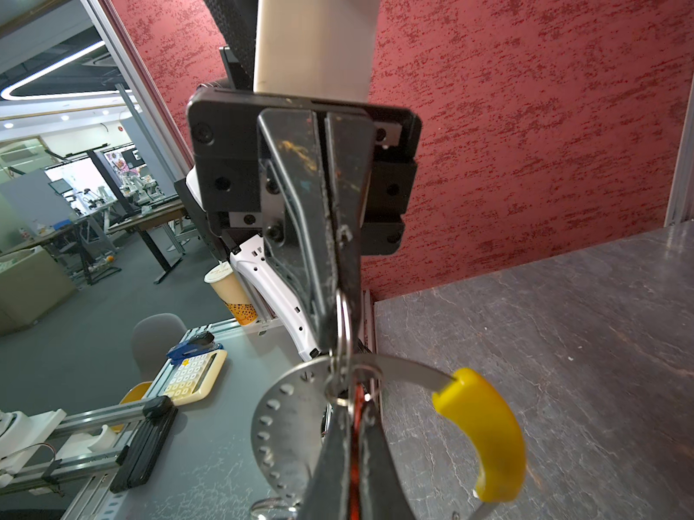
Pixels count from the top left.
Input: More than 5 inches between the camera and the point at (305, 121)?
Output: No.
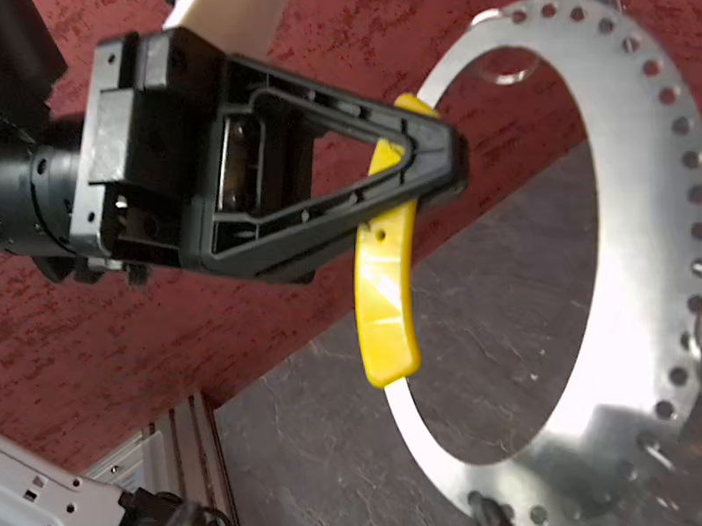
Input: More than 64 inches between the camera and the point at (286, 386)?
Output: No.
